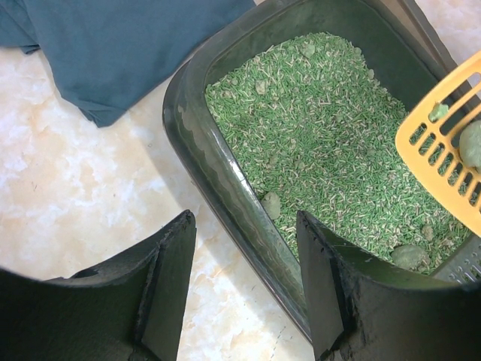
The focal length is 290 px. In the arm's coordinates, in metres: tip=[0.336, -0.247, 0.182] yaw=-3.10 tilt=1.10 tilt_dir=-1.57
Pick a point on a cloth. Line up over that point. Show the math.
Cloth: at (110, 50)
Spot straight below the gripper: (237, 229)
Offset right in the image ≈ -0.129 m
Offset up in the image ≈ 0.180 m
Image right, in the arm's axes = (cos(yaw), sin(yaw)) = (cos(-3.10), sin(-3.10)) = (-0.999, -0.042)
Image up, in the arm's axes = (-sin(yaw), cos(yaw)) = (0.042, -0.999)
Move = offset right * image right + offset up * image up = -0.129 * (-0.999, -0.042) + 0.180 * (0.042, -0.999) = (0.136, -0.174) m
Target = tip + move = (0.336, -0.247) + (0.136, -0.174) = (0.472, -0.421) m
Distance to move = sqrt(0.136^2 + (-0.174)^2) = 0.221 m
Lined up before the move (within 0.02 m)? 0.221 >= 0.02, so no
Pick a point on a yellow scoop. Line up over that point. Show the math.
Yellow scoop: at (426, 150)
Spot straight below the gripper: (237, 229)
Offset right in the image ≈ 0.112 m
Offset up in the image ≈ 0.043 m
Image right, in the arm's axes = (cos(yaw), sin(yaw)) = (cos(-3.10), sin(-3.10)) = (-0.999, -0.042)
Image up, in the arm's axes = (-sin(yaw), cos(yaw)) = (0.042, -0.999)
Move = offset right * image right + offset up * image up = 0.112 * (-0.999, -0.042) + 0.043 * (0.042, -0.999) = (-0.110, -0.048) m
Target = tip + move = (0.336, -0.247) + (-0.110, -0.048) = (0.226, -0.295) m
Distance to move = sqrt((-0.110)^2 + (-0.048)^2) = 0.120 m
Lined up before the move (within 0.02 m)? 0.120 >= 0.02, so no
